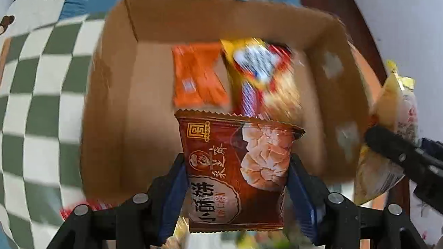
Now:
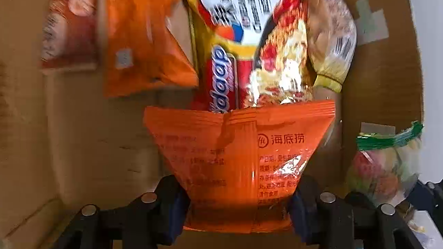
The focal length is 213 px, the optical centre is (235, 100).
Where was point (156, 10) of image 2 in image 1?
[209, 62]
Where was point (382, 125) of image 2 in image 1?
[350, 125]
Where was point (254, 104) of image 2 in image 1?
[263, 112]
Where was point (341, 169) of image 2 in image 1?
[330, 168]
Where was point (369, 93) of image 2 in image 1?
[339, 108]
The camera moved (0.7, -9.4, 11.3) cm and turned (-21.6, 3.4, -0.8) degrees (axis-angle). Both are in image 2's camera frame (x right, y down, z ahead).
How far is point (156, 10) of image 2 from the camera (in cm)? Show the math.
In image 1: (209, 62)
Lens distortion: too large to triangulate
Depth by eye ≈ 14.3 cm
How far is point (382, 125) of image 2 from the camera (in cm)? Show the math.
In image 1: (350, 125)
Lens distortion: too large to triangulate
Depth by eye ≈ 17.3 cm
